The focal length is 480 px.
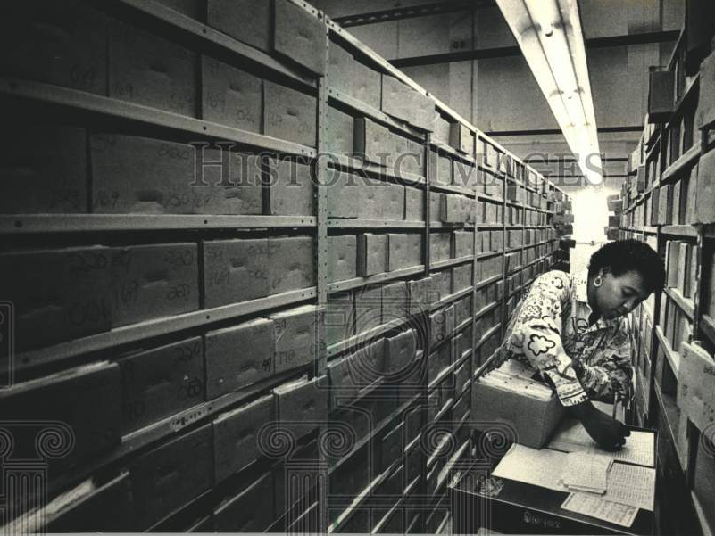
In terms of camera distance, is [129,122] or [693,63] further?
[693,63]

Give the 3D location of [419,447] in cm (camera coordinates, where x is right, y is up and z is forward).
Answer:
(40, -116, 311)

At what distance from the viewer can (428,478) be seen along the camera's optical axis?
10.6 feet

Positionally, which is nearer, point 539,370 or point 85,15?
point 85,15

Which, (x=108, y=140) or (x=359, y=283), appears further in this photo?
(x=359, y=283)

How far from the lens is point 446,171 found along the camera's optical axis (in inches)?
132

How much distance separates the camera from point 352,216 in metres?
2.18

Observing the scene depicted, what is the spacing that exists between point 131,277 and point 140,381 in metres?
0.26

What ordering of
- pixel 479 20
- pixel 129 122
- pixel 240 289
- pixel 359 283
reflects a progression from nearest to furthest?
pixel 129 122 < pixel 240 289 < pixel 359 283 < pixel 479 20

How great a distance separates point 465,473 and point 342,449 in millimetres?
712

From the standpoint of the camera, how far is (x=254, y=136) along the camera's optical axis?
1556mm

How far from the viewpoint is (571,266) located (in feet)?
44.2

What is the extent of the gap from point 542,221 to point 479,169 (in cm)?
478

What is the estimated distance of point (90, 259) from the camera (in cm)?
111

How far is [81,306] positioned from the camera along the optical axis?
1095 mm

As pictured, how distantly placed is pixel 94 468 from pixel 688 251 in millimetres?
2110

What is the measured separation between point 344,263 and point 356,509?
1200mm

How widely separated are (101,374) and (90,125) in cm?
60

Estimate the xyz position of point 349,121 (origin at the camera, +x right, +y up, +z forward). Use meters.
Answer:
(-0.03, 0.65, 2.15)

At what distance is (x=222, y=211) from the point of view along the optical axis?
1.49 m

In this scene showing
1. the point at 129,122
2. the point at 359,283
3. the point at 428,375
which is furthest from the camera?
the point at 428,375

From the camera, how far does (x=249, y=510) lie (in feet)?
5.29

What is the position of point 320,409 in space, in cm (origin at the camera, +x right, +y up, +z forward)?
(-15, -57, 195)
